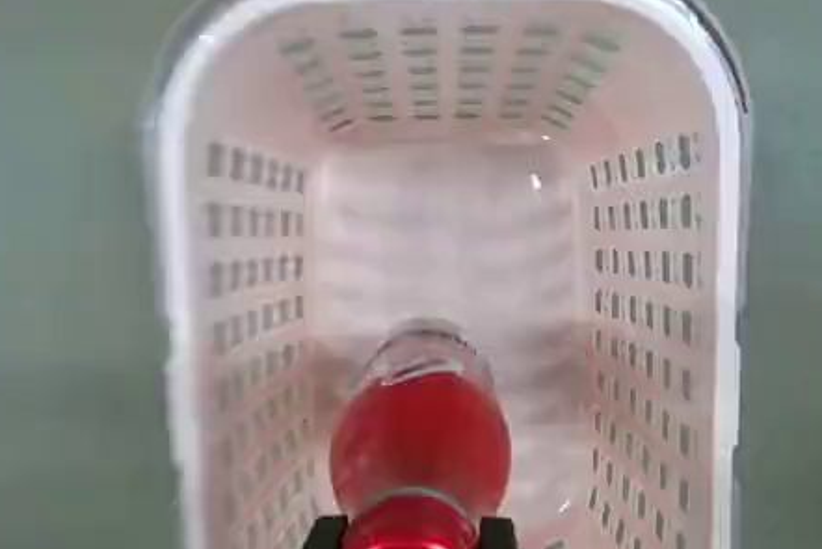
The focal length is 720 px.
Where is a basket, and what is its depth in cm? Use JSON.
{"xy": [491, 138], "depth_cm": 39.6}
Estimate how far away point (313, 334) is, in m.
0.407
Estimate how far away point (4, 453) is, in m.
0.419
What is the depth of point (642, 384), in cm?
33.1
